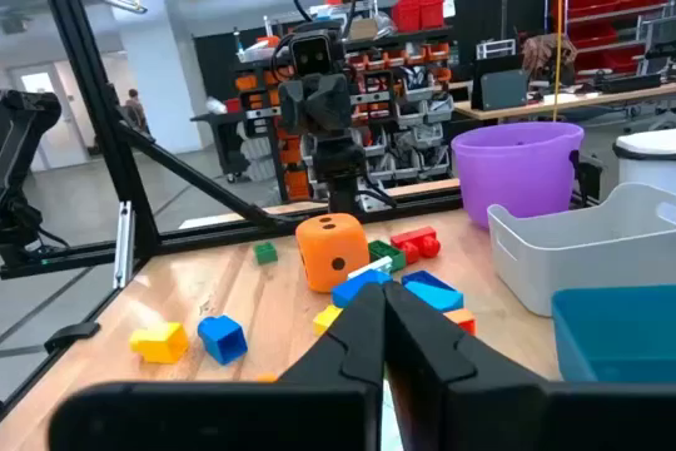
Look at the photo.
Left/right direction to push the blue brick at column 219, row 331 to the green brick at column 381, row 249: right.
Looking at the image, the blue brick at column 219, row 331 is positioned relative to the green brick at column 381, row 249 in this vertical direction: down.
